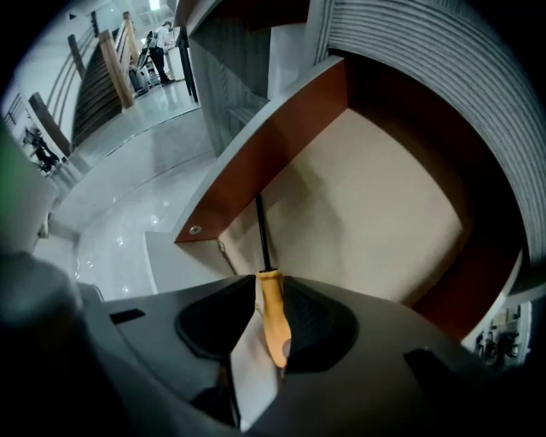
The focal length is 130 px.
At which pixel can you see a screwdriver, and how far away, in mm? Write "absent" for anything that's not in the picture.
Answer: (x=271, y=308), 98 millimeters
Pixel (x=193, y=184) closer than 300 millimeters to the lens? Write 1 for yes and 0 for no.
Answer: 0
